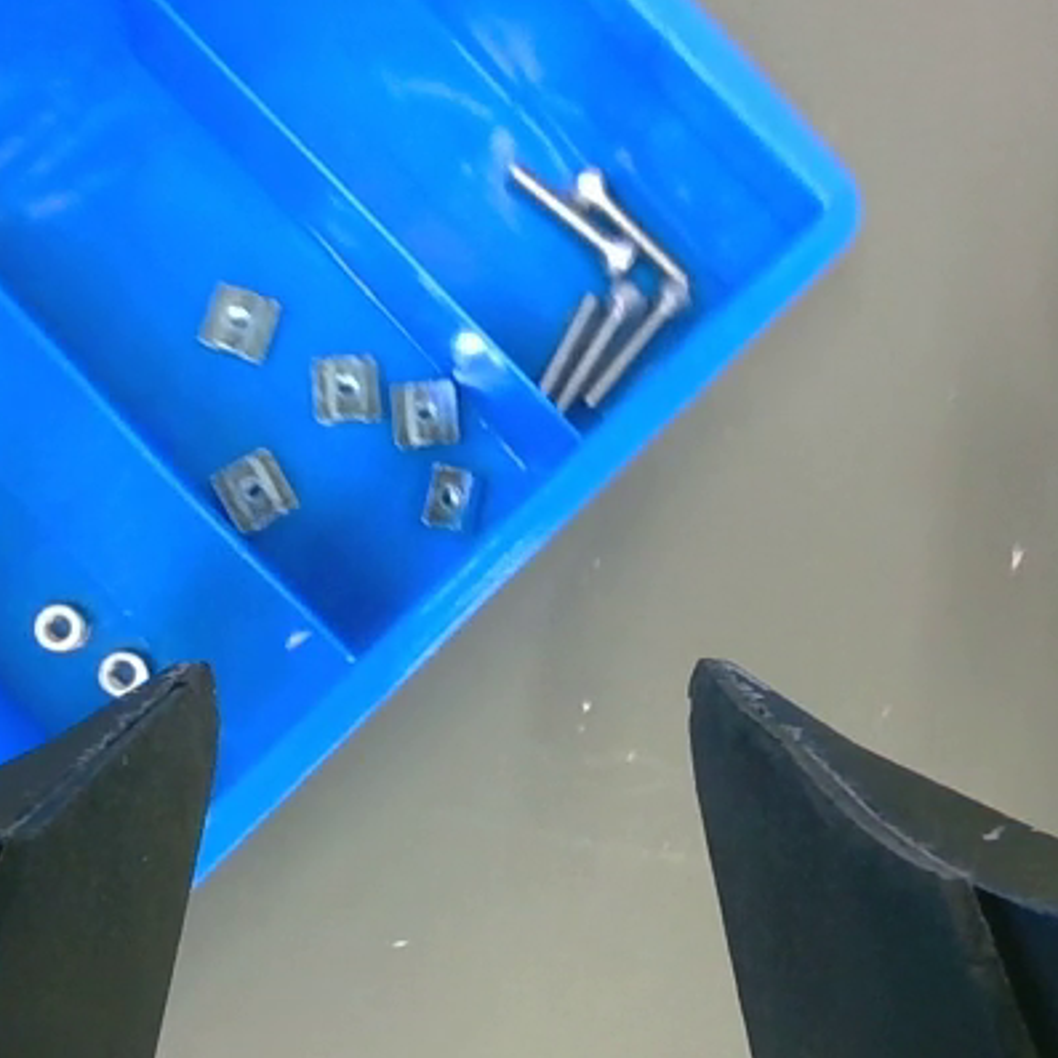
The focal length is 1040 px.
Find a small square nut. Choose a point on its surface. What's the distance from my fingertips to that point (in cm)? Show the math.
Where the fingertips would meet: at (449, 687), depth ≈ 14.9 cm
Small square nut: at (243, 318), depth ≈ 31.8 cm
Forward = object depth - fingertip depth = 31.8 - 14.9 = 16.9 cm
Right of the fingertips ≈ -6.2 cm
Down from the fingertips ≈ -9.1 cm
Straight-line distance = √(forward² + right² + down²) = √(16.9² + (-6.2)² + (-9.1)²) = 20.2 cm
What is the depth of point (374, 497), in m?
0.321
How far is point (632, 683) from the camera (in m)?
0.331
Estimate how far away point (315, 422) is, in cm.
32.1
